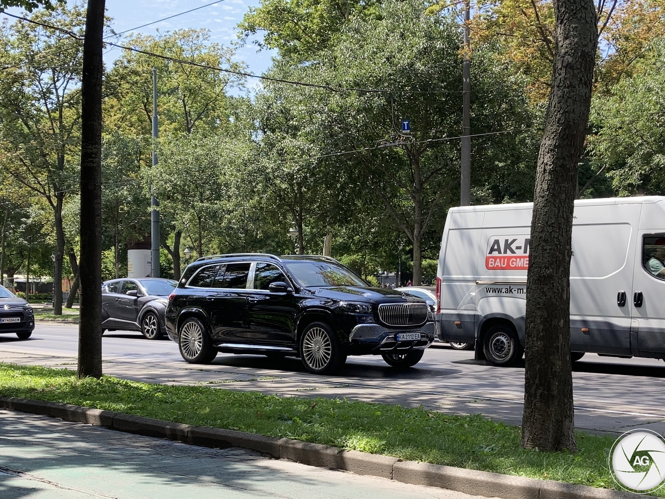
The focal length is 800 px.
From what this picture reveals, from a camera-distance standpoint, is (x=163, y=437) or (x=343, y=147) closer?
(x=163, y=437)

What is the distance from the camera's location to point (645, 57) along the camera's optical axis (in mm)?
36162

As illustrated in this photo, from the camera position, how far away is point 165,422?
8191 mm

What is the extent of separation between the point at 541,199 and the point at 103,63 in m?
7.43

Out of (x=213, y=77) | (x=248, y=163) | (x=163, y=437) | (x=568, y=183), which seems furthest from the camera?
(x=213, y=77)

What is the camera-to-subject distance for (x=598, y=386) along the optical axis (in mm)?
11738

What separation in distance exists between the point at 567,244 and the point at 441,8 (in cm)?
1800

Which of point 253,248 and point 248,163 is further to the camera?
point 253,248

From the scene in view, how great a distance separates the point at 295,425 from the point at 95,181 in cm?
496

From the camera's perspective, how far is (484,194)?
1428 inches

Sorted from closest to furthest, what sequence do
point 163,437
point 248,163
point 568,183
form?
point 568,183
point 163,437
point 248,163

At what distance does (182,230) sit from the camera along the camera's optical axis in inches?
1709

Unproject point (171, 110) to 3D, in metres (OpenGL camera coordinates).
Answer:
(-12.17, 10.54, -60.29)

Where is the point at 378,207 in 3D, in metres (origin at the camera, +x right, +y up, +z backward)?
(1.91, 1.77, -33.58)

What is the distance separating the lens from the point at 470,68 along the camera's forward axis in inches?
1003

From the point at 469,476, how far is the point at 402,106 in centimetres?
2287

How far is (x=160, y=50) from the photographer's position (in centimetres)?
5561

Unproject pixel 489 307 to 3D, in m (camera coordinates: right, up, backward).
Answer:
(2.88, -1.07, -14.62)

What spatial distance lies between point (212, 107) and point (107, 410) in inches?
2044

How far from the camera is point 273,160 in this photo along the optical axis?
31688 mm

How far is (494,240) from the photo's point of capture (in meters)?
14.8

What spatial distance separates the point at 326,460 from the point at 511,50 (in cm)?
1987

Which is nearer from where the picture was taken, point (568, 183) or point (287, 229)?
point (568, 183)
